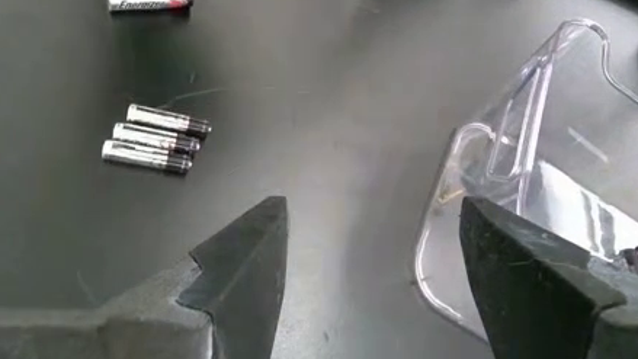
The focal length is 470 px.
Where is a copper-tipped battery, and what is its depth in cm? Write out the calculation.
Location: (122, 151)
Edge pixels: (104, 149), (191, 165)
Size in pixels = √((191 − 104)² + (165 − 149)²) = 88 px
Actual size ≈ 4.5 cm
Distance = focal length × actual size ÷ size in pixels = 470 × 4.5 ÷ 88 = 24.0 cm
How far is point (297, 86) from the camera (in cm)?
30.8
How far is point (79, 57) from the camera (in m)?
0.264
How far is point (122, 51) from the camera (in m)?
0.275
